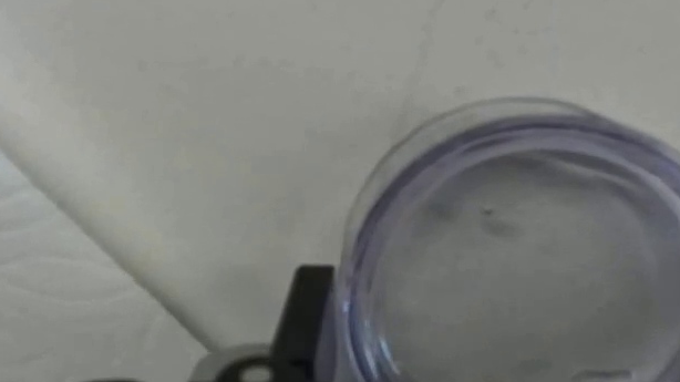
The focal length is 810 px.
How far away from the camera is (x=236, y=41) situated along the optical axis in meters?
0.16

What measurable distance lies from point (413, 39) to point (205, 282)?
6.6 cm

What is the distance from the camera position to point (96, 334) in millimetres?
173

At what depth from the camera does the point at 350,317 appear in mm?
166

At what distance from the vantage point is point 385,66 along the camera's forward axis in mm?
155

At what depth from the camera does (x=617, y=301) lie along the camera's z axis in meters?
0.16

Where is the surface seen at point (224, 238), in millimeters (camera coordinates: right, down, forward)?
(-23, 10, 169)

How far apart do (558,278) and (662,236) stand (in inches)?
0.86

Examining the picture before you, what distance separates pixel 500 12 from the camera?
150 millimetres

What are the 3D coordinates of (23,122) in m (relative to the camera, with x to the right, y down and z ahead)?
(-0.063, -0.014, 0.168)

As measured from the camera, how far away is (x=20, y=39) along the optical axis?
16.4 centimetres

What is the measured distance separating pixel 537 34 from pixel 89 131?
9.0cm

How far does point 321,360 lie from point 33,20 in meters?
0.09

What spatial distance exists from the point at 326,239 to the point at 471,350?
0.124ft

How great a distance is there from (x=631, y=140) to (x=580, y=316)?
0.122 ft

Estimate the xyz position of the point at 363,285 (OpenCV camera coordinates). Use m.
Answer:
(0.005, 0.019, 0.165)

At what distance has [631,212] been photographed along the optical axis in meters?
0.15

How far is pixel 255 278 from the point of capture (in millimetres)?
170
